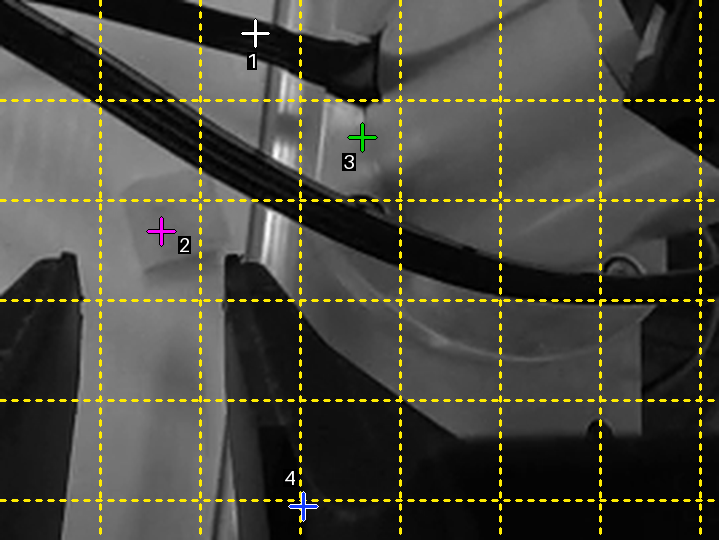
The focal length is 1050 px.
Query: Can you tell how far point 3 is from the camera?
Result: Its depth is about 20.3 cm.
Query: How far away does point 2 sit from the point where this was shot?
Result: That's 19.7 cm.
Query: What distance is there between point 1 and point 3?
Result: Somewhere around 2.9 cm.
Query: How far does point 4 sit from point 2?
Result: Roughly 13.6 cm in a straight line.
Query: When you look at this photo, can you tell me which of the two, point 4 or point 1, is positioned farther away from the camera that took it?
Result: Point 1.
